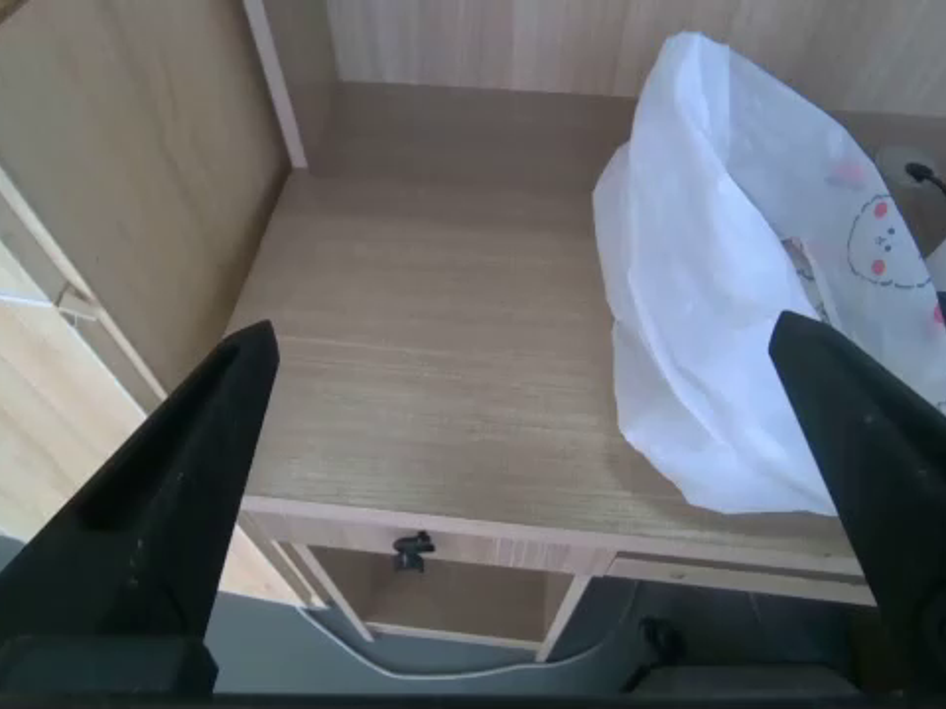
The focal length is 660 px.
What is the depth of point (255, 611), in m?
1.02
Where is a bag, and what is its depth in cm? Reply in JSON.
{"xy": [751, 229], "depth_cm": 36.2}
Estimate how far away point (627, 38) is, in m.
0.59
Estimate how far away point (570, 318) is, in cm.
48.8
